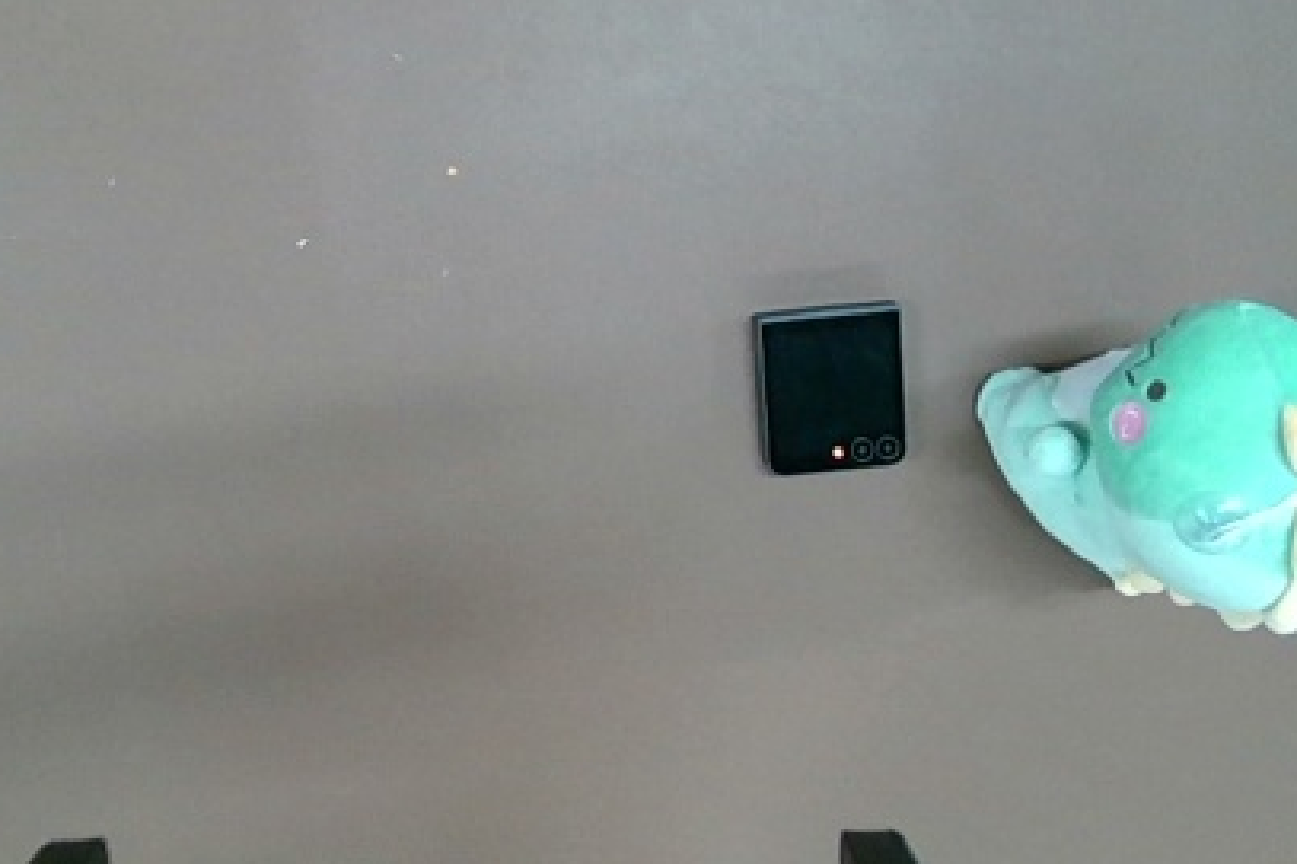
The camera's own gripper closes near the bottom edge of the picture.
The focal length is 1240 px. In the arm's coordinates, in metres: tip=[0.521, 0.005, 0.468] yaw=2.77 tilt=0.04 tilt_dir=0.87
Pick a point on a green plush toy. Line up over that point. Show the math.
Green plush toy: pixel (1190, 454)
Spot straight below the gripper: (541, 384)
Gap right in the image ≈ 0.252 m
Gap up in the image ≈ -0.008 m
Image right, in the arm's axes = (cos(yaw), sin(yaw)) = (cos(2.77), sin(2.77)) = (-0.932, 0.363)
Image up, in the arm's axes = (-sin(yaw), cos(yaw)) = (-0.363, -0.932)
Move = gap right * image right + gap up * image up = 0.252 * (-0.932, 0.363) + (-0.008) * (-0.363, -0.932) = (-0.232, 0.099) m
Target = tip + move = (0.521, 0.005) + (-0.232, 0.099) = (0.289, 0.104) m
Distance to move = sqrt((-0.232)^2 + 0.099^2) = 0.252 m
Lined up already (within 0.02 m)? 0.252 >= 0.02, so no
